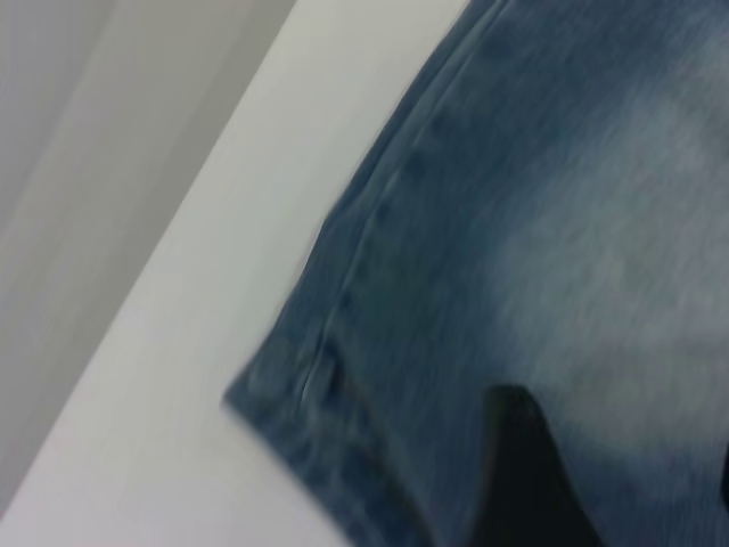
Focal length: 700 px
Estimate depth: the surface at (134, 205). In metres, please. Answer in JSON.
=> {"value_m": 0.353}
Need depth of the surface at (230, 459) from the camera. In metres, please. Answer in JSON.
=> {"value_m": 0.299}
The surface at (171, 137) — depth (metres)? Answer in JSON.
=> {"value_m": 0.351}
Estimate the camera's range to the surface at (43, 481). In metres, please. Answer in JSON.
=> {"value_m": 0.331}
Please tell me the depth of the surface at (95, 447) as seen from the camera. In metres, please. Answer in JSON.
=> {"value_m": 0.324}
